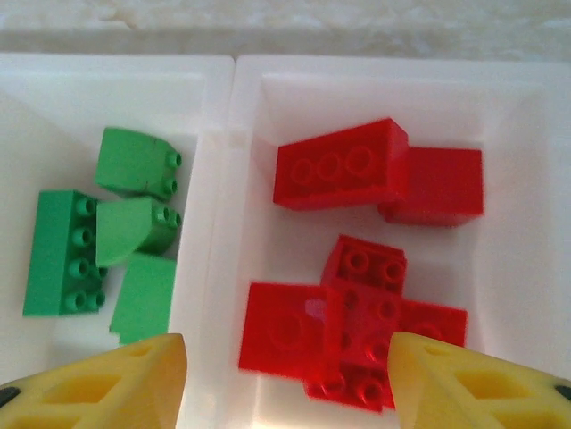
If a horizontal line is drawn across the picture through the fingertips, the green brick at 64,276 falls above it.
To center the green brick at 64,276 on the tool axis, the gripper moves 0.108 meters to the left and 0.027 meters down.
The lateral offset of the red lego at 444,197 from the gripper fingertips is 0.071 meters to the right.
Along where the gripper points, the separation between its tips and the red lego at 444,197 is 0.077 meters.
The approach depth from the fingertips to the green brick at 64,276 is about 0.072 meters.
